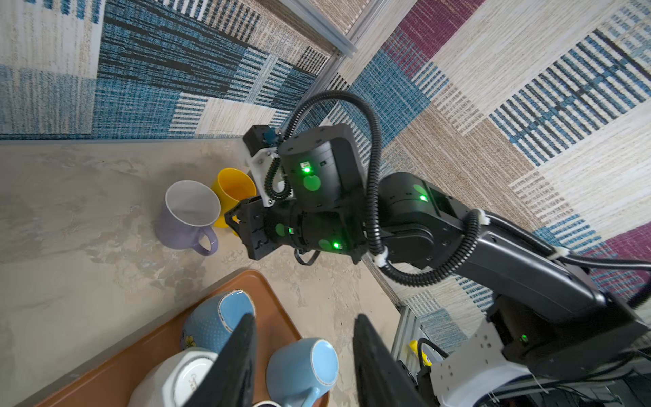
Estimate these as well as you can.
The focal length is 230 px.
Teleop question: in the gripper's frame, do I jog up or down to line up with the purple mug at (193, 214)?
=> Down
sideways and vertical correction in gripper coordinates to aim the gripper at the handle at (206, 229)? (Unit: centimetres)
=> 17.2 cm left and 13.0 cm down
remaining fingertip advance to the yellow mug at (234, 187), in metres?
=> About 0.397 m
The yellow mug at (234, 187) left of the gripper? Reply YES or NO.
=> YES
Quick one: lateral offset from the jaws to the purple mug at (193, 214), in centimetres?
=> 22.9 cm left
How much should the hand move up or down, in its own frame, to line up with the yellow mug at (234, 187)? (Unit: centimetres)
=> 12.0 cm down
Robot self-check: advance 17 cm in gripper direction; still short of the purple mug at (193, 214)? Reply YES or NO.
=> YES
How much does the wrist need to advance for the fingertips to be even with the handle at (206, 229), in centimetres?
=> About 25.8 cm
